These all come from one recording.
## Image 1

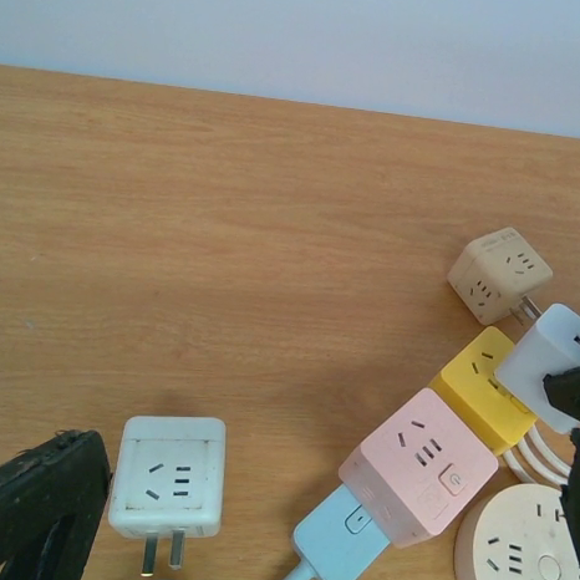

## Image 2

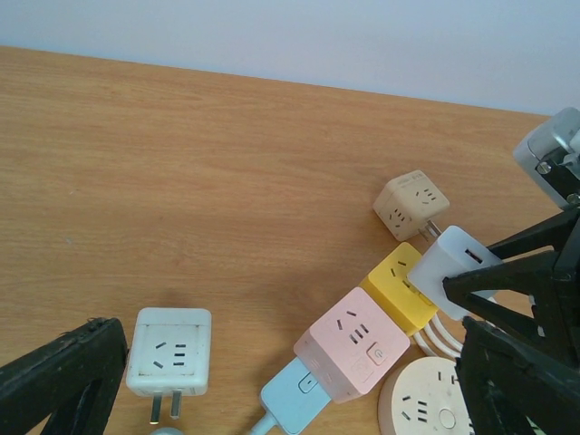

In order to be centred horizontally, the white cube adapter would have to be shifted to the left.
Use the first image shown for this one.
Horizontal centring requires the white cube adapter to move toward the left.
